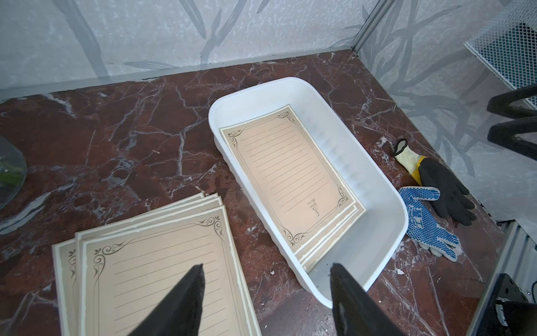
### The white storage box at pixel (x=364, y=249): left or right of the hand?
Right, I think.

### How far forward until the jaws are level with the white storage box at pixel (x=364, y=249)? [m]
Looks like 0.177 m.

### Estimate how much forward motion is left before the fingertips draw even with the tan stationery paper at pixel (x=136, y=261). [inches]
Something like 4.3 in.

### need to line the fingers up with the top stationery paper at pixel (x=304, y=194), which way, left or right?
Right for the top stationery paper at pixel (x=304, y=194).

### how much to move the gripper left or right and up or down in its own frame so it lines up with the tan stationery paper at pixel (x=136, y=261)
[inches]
To line the gripper up with the tan stationery paper at pixel (x=136, y=261) in its own frame, it should move 6.9 in to the left and 5.2 in down.

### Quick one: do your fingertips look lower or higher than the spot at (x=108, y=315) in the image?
In the image, the fingertips appear higher than the spot at (x=108, y=315).

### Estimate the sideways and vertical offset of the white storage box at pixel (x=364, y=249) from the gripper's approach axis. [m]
The sideways and vertical offset from the gripper's axis to the white storage box at pixel (x=364, y=249) is 0.175 m to the right and 0.187 m down.

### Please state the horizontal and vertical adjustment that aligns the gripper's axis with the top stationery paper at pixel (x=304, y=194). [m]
The gripper should go 0.074 m to the right and 0.124 m down.

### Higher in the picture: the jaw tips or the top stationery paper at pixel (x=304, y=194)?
The top stationery paper at pixel (x=304, y=194) is higher in the picture.

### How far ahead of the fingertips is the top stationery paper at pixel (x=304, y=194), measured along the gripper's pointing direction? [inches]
The top stationery paper at pixel (x=304, y=194): 9.7 in.

